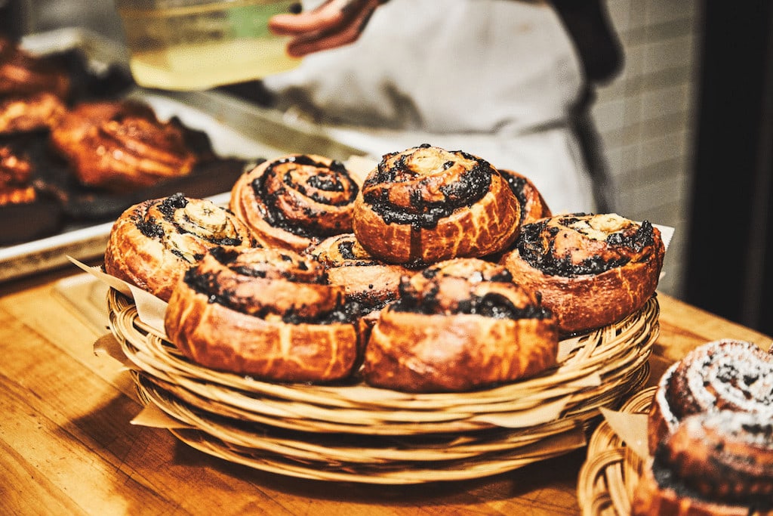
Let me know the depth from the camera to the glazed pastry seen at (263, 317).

55.1 cm

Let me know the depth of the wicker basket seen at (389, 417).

52.7 cm

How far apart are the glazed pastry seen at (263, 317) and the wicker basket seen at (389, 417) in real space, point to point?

8.1 cm

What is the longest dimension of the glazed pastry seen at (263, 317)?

9.6 cm

